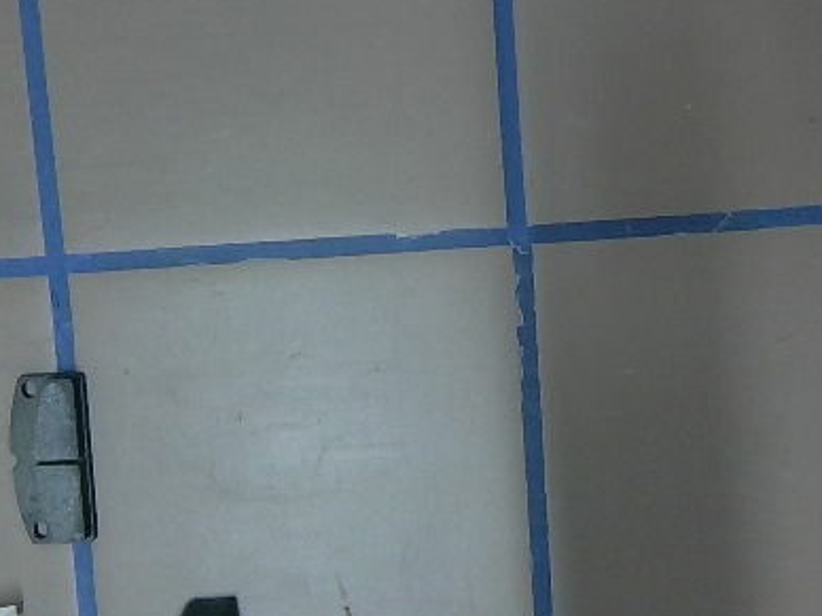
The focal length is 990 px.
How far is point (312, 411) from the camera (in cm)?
52.7
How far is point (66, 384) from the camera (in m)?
0.52
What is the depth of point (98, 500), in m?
0.53
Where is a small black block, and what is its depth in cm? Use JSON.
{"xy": [51, 458], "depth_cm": 52.6}
